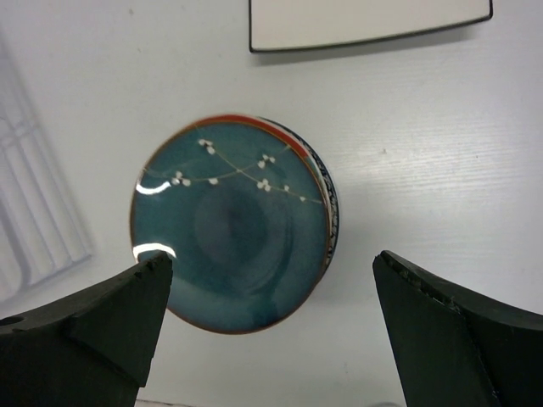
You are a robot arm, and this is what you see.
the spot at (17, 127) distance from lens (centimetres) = 44.9
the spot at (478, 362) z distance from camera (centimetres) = 7.3
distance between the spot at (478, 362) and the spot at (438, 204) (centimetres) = 27.3
